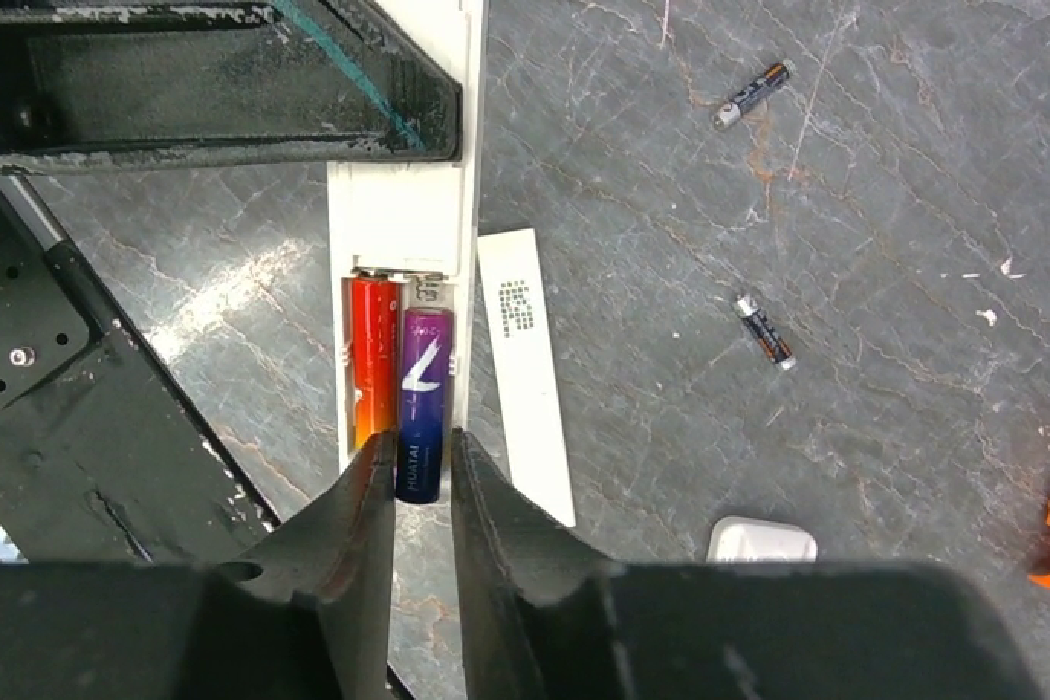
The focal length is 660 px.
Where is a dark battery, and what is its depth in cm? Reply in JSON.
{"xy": [772, 343], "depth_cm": 31.9}
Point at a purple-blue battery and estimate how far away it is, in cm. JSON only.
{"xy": [430, 321], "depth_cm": 13.5}
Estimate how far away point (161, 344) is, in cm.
33.2
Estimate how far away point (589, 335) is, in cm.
32.8
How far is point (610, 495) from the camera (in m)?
0.34
